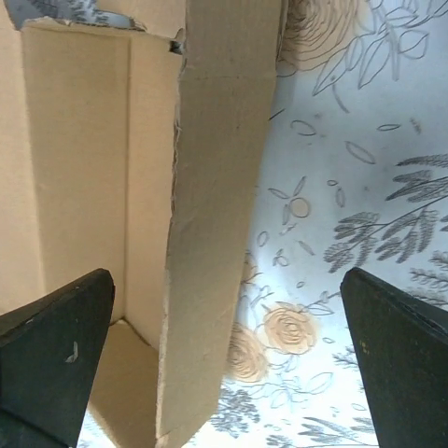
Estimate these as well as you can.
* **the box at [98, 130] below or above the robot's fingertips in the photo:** Above
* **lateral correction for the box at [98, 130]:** Left
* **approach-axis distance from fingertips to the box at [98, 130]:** 8.2 cm
